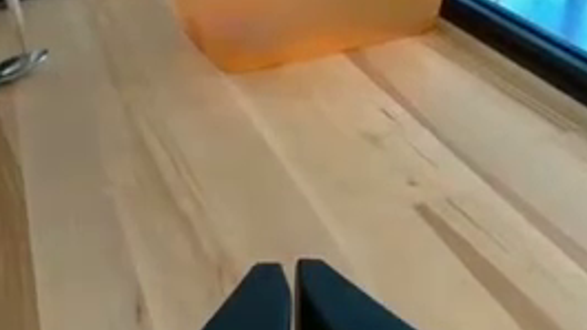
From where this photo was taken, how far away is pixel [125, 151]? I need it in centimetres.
I'd estimate 40.2 centimetres.
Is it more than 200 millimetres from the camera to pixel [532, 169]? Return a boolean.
true
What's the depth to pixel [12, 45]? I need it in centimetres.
The depth is 53.3 centimetres.
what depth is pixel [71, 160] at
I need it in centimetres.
Roughly 39.4 centimetres.
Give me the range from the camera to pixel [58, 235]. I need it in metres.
Estimated at 0.337 metres.
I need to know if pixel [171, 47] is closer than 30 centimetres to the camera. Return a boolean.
false
